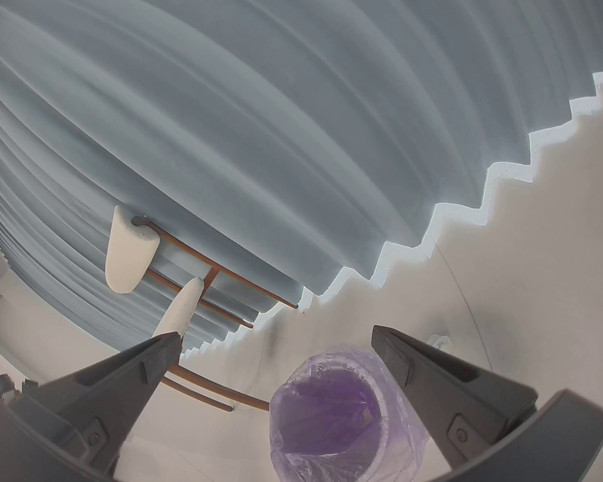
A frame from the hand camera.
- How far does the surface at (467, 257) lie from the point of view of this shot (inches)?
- 17.7 in.
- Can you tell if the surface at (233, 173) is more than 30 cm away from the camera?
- Yes.
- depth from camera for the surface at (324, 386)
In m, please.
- 0.312 m.
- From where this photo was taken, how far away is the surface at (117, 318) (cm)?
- 121.2 cm.
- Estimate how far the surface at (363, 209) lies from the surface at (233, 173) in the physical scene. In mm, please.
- 353 mm.
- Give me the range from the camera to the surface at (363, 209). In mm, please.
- 566 mm.
